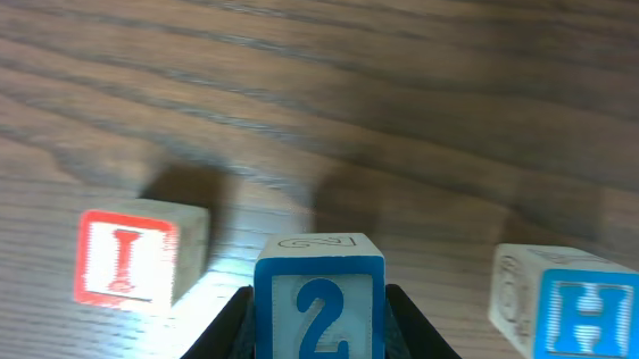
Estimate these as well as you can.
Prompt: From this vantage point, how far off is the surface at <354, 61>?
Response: Around 5.3 in

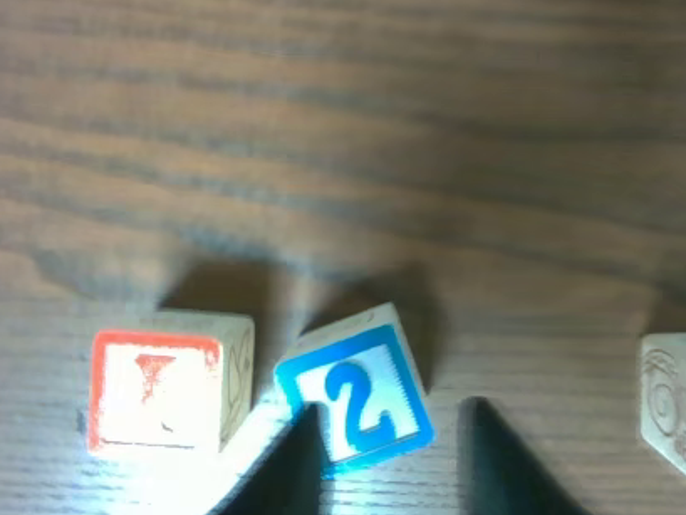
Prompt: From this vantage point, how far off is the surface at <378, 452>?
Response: Around 4.9 in

